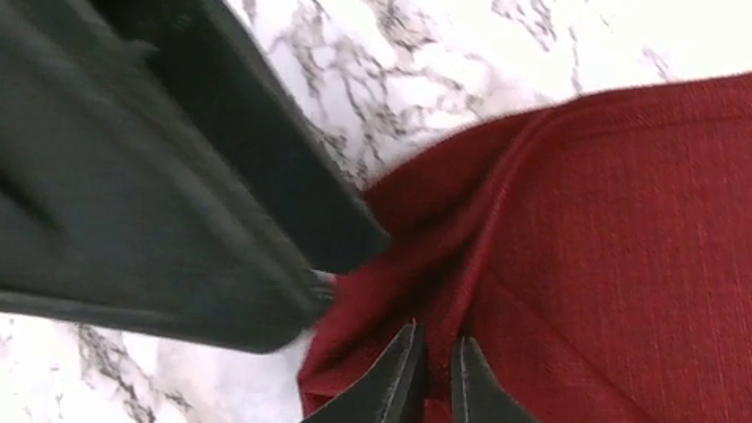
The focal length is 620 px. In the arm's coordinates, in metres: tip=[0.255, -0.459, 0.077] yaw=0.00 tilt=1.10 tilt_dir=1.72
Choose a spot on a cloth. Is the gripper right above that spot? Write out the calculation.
Cloth: pixel (718, 267)
Spot straight below the gripper: (440, 352)
Error right in the image ~ 0.069 m
Error up in the image ~ 0.028 m
Image right, in the arm's axes = (cos(yaw), sin(yaw)) = (cos(0.00), sin(0.00)) = (1.000, 0.000)
Image up, in the arm's axes = (-sin(yaw), cos(yaw)) = (0.000, 1.000)
Move = error right * image right + error up * image up = 0.069 * (1.000, 0.000) + 0.028 * (0.000, 1.000) = (0.069, 0.028) m
Goal = tip + move = (0.255, -0.459) + (0.069, 0.028) = (0.324, -0.431) m
Distance to move = sqrt(0.069**2 + 0.028**2) = 0.074 m
Lined up (within 0.02 m)? 0.074 >= 0.02, so no
